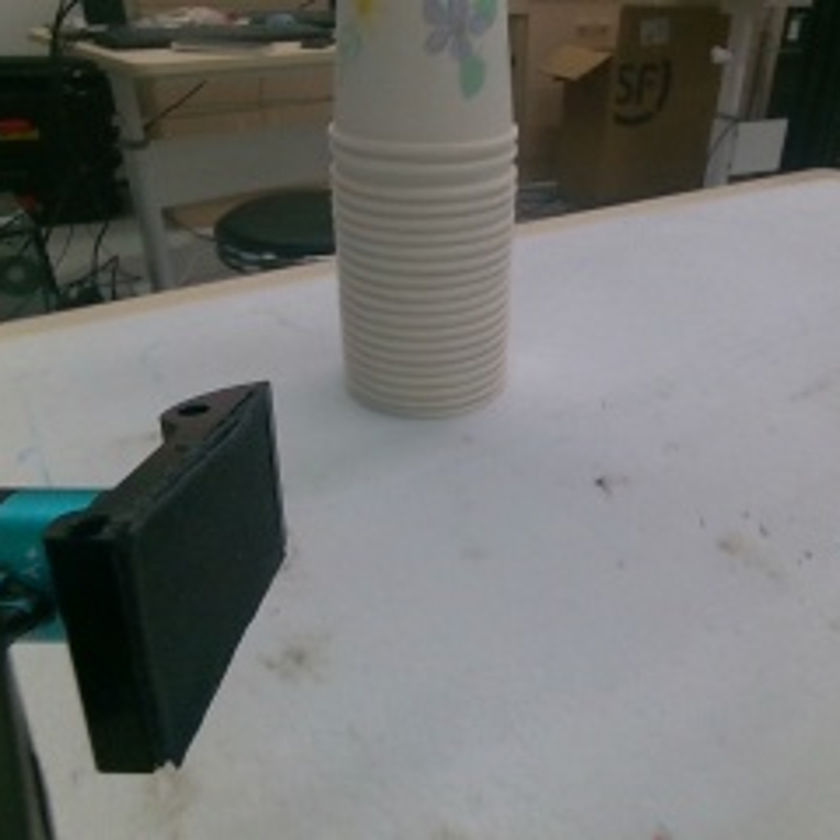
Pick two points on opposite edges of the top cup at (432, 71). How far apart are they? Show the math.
Actual span ≈ 5.9 cm
Edge pixels: (337, 71), (509, 71)
Apparent span = 509 − 337 = 172 px
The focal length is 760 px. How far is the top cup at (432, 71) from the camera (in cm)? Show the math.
Depth = focal length × actual span ÷ apparent span = 760 × 5.9 ÷ 172 = 26.1 cm
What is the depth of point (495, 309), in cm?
31.0
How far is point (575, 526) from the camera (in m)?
0.26
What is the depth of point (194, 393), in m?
0.33
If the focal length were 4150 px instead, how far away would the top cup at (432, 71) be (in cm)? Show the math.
Depth = focal length × actual span ÷ apparent span = 4150 × 5.9 ÷ 172 = 142.4 cm
